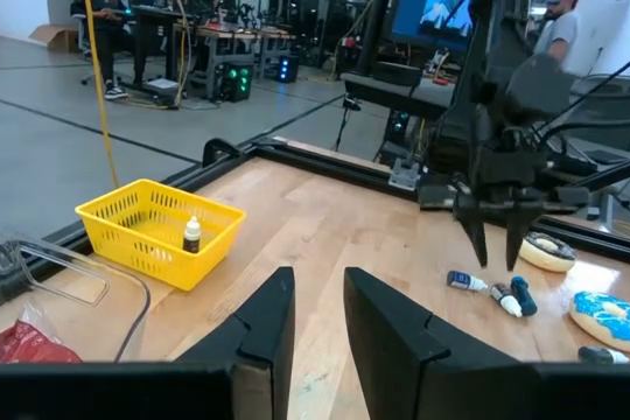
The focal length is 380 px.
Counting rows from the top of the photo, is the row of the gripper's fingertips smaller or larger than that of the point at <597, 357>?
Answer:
smaller
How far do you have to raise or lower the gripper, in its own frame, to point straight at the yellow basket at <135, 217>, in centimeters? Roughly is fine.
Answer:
down: 11
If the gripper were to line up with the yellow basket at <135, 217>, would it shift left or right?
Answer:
left
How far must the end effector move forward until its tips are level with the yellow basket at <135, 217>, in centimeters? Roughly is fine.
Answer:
35
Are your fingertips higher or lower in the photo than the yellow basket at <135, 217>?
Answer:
lower
